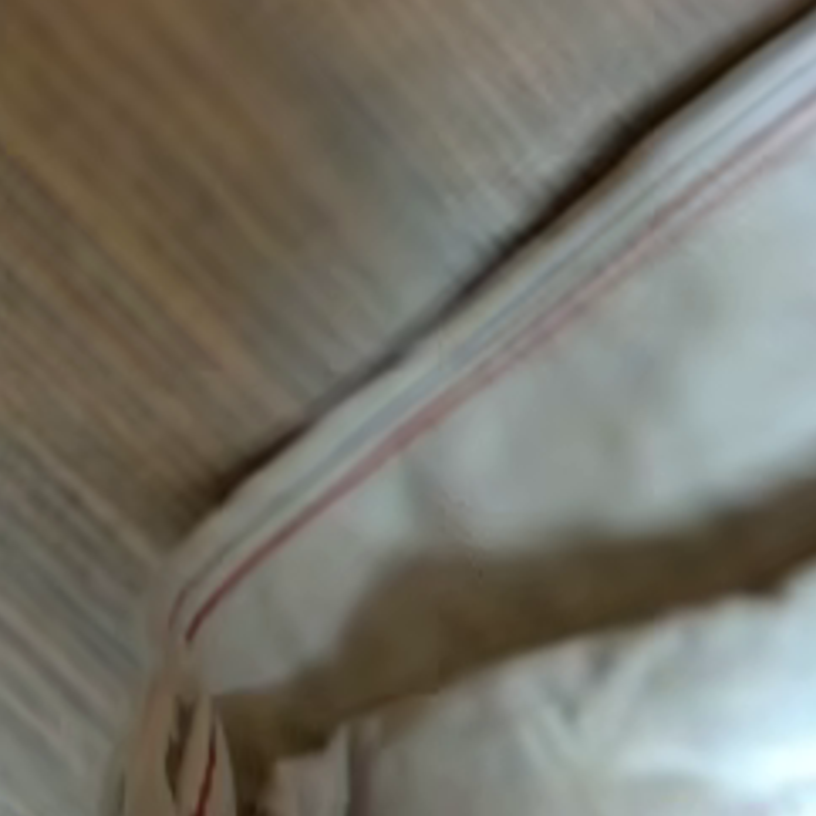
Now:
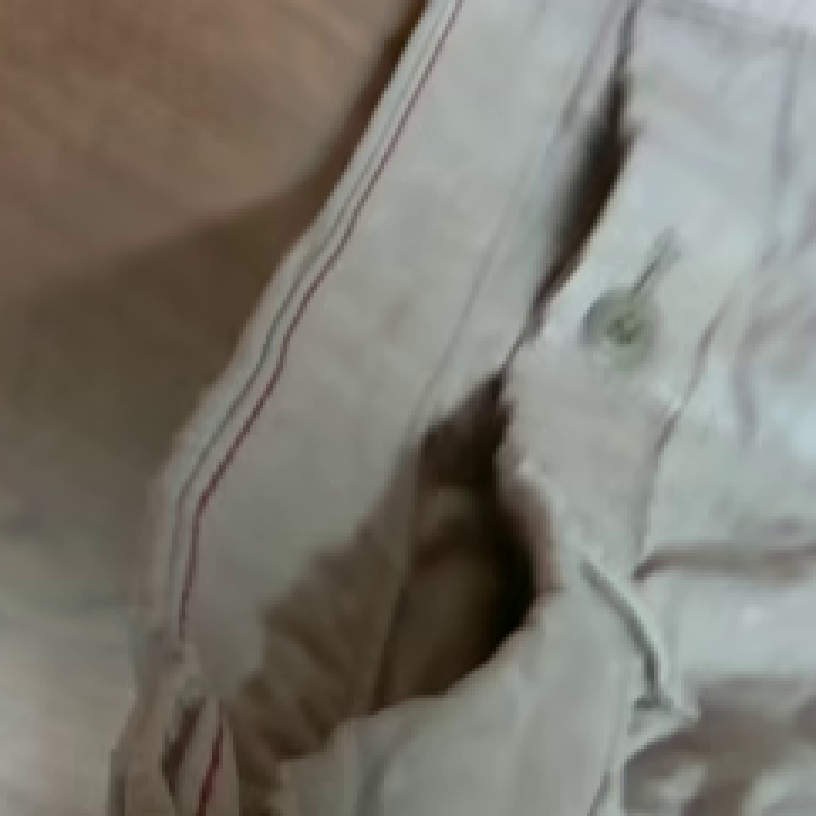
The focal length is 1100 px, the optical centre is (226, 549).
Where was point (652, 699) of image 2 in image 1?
out of view
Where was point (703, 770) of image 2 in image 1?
out of view
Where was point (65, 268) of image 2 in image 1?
out of view
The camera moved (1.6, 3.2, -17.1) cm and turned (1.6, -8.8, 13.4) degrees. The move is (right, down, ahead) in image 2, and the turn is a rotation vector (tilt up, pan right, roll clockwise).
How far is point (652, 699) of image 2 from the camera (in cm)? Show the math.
Same point in image 1: out of view, so can't triangulate
Depth by eye ≈ 26.2 cm
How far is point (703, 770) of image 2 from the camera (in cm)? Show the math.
Same point in image 1: out of view, so can't triangulate
Depth by eye ≈ 26.0 cm
